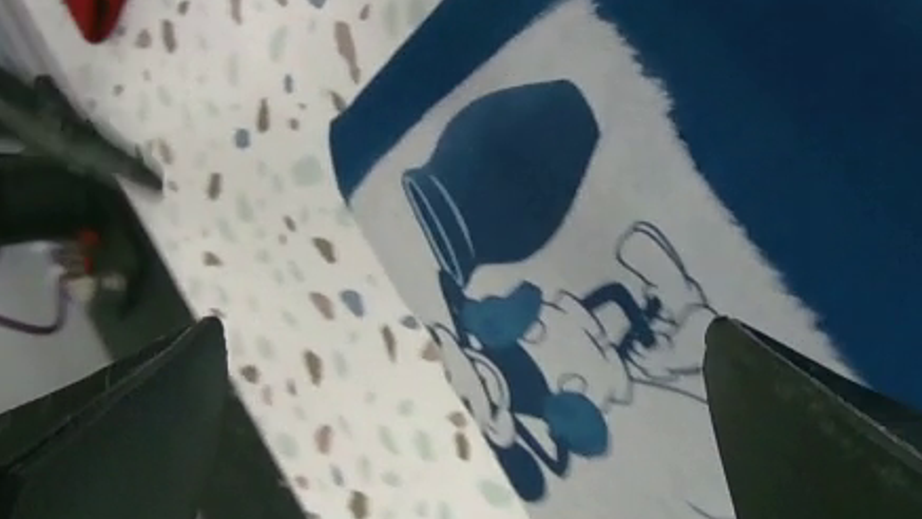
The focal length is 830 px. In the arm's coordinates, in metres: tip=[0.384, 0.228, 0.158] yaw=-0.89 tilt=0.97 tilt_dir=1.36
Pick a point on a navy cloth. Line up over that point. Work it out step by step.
Navy cloth: pixel (916, 193)
Where the gripper would land: (756, 243)
Error right in the image ≈ 0.039 m
Error up in the image ≈ 0.018 m
Image right, in the arm's axes = (cos(yaw), sin(yaw)) = (cos(-0.89), sin(-0.89)) = (0.629, -0.777)
Image up, in the arm's axes = (-sin(yaw), cos(yaw)) = (0.777, 0.629)
Move = error right × image right + error up × image up = 0.039 × (0.629, -0.777) + 0.018 × (0.777, 0.629) = (0.039, -0.019) m
Target = tip + move = (0.384, 0.228) + (0.039, -0.019) = (0.423, 0.209) m
Length of the move = √(0.039² + (-0.019)²) = 0.043 m
Lined up before the move (within 0.02 m)? 0.043 ≥ 0.02, so no
